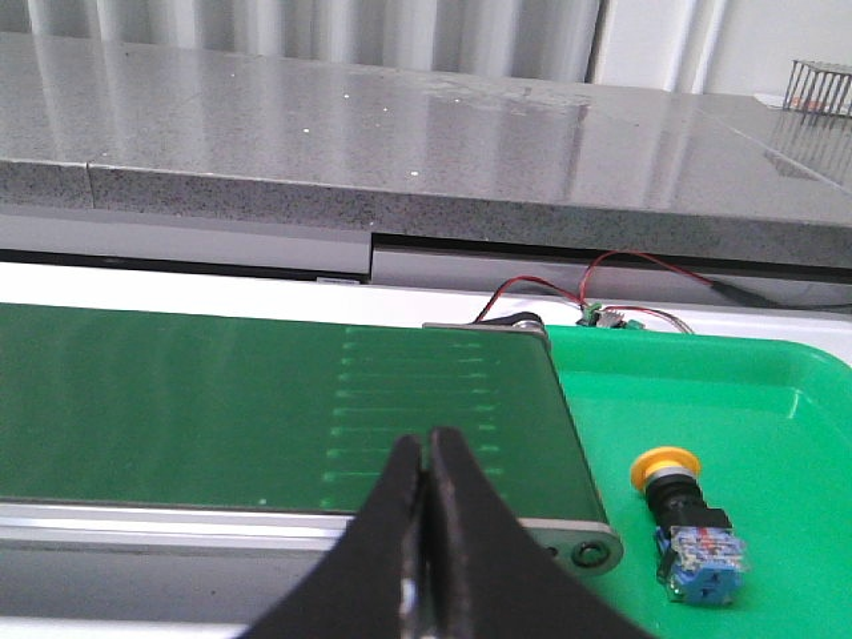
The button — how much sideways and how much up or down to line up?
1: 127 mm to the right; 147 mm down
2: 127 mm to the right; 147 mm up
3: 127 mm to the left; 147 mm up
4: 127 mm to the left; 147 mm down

1

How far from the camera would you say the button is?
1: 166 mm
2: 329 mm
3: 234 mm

2

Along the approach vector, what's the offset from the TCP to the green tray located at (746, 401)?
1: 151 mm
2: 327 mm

2

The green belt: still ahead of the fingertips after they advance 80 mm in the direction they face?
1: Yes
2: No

1

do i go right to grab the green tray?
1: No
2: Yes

2

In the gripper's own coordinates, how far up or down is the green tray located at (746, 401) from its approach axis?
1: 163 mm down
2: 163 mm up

1

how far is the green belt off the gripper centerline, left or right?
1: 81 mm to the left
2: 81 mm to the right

1

